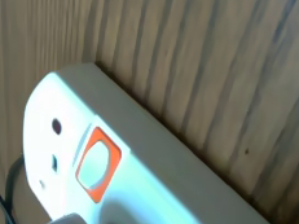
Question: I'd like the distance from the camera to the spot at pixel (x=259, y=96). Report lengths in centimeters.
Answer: Close to 10.6 centimeters.

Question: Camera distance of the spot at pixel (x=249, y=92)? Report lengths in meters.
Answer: It's roughly 0.108 meters from the lens.

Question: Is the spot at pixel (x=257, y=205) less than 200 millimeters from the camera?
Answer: yes

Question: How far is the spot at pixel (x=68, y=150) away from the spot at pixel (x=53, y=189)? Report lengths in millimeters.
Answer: roughly 28 millimeters

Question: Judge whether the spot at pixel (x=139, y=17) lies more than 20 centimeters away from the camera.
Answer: no

